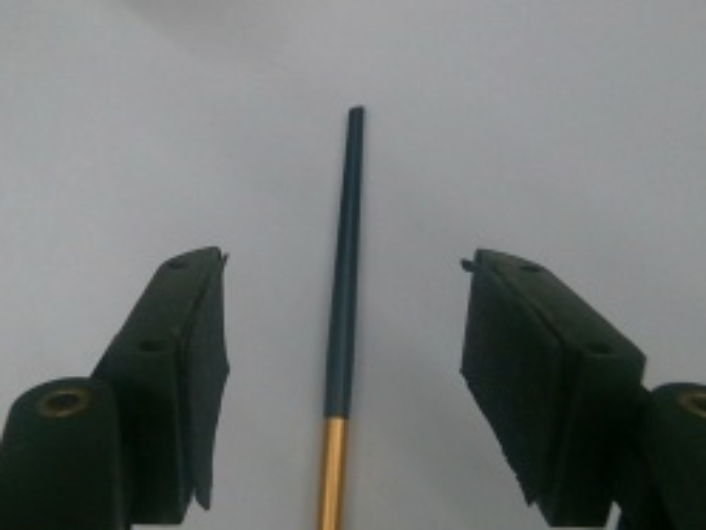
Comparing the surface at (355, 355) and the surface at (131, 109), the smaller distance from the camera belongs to the surface at (355, 355).
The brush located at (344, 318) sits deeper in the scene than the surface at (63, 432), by 124 mm.
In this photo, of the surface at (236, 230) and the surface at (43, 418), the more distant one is the surface at (236, 230).
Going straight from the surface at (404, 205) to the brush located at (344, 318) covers 45 mm.
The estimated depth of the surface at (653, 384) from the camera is 186 mm.
